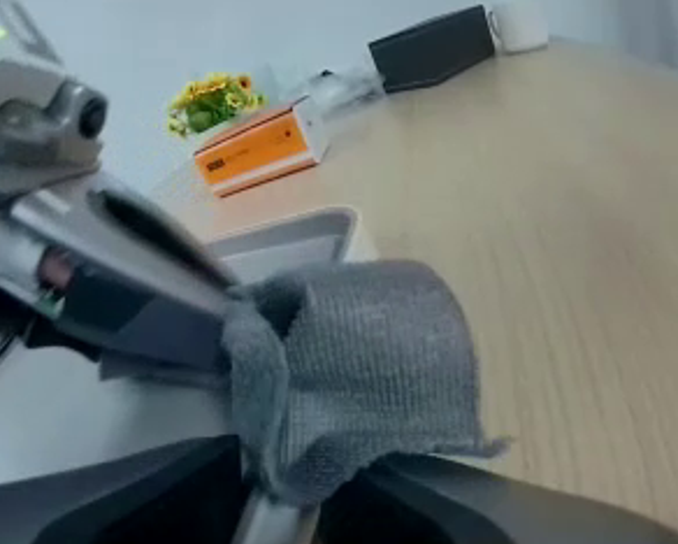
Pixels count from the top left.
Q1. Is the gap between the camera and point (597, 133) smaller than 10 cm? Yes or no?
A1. no

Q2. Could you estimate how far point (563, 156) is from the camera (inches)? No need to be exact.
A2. The camera is 9 in from point (563, 156).

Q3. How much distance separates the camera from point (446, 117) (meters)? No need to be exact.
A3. About 0.38 m from the camera.

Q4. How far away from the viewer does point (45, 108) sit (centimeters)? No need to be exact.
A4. 10 cm.

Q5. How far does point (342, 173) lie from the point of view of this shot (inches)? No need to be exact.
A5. It's roughly 14 in from the lens.

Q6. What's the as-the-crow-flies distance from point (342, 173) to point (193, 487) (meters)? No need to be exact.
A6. 0.32 m or so.

